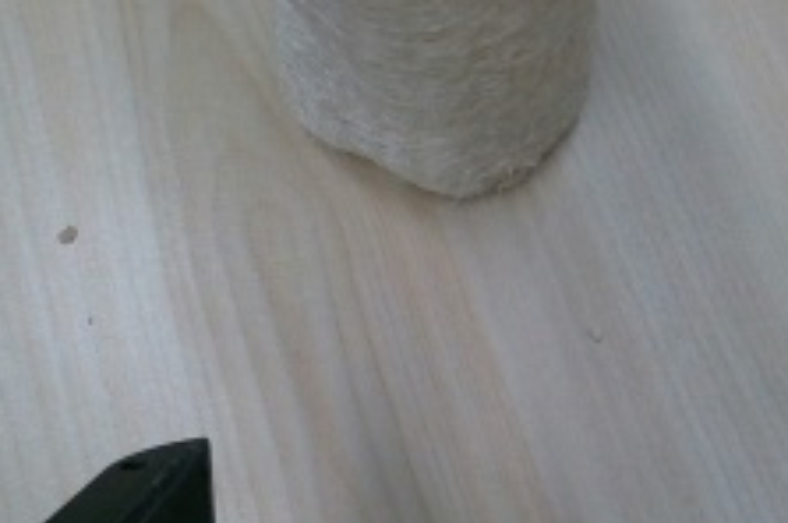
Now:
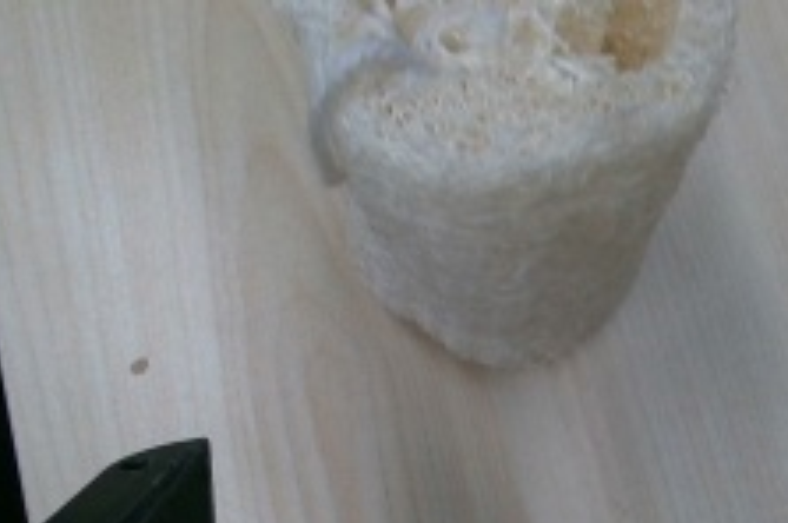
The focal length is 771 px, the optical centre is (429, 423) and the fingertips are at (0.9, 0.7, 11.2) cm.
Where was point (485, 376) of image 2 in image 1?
[437, 209]
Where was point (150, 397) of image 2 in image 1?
[81, 266]
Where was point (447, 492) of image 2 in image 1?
[406, 336]
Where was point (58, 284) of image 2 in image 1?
out of view
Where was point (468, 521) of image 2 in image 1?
[431, 362]
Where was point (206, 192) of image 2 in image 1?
[129, 55]
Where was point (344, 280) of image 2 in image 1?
[280, 130]
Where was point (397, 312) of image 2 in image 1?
[336, 145]
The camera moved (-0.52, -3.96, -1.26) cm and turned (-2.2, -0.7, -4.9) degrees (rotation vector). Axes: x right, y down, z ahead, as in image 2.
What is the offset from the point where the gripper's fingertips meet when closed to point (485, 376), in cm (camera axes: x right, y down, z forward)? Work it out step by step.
In image 1: (437, 209)
Lens distortion: small
With the camera's turn undone = (437, 209) rotated by (2.2, 0.7, 4.9) degrees = (466, 179)
Shift in y = 179 - 376 = -197 px
Pixels from centre = 179 - 423 = -244 px
Depth = (focal length · move down - pixels from centre · move ahead) / shift = (771 · (-3.96) - (-244) · (-1.26)) / (-197) = (-3053.16 - 307.44) / (-197) = -3360.6 / (-197) = 17.1 cm
Right of the camera = (x - centre x) · depth / focal length = (485 - 429) · 17.1 / 771 = 1.2 cm
Down from the camera = (y - centre y) · depth / focal length = (376 - 423) · 17.1 / 771 = -1.0 cm
Offset = (right, down, depth) - fingertips = (1.2, -1.0, 17.1) - (0.9, 0.7, 11.2) = (0.3, -1.7, 5.9) cm
Would the fingertips close on that exact spot? no
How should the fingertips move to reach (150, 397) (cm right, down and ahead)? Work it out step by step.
In image 1: (81, 266)
Lens distortion: small
With the camera's turn undone = (81, 266) rotated by (2.2, 0.7, 4.9) degrees = (105, 207)
Shift in y = 207 - 397 = -190 px
Pixels from centre = 207 - 423 = -216 px
Depth = (focal length · move down - pixels from centre · move ahead) / shift = (771 · (-3.96) - (-216) · (-1.26)) / (-190) = (-3053.16 - 272.16) / (-190) = -3325.32 / (-190) = 17.5 cm
Right of the camera = (x - centre x) · depth / focal length = (150 - 429) · 17.5 / 771 = -6.3 cm
Down from the camera = (y - centre y) · depth / focal length = (397 - 423) · 17.5 / 771 = -0.6 cm
Offset = (right, down, depth) - fingertips = (-6.3, -0.6, 17.5) - (0.9, 0.7, 11.2) = (-7.2, -1.3, 6.3) cm
Would the fingertips close on that exact spot? no
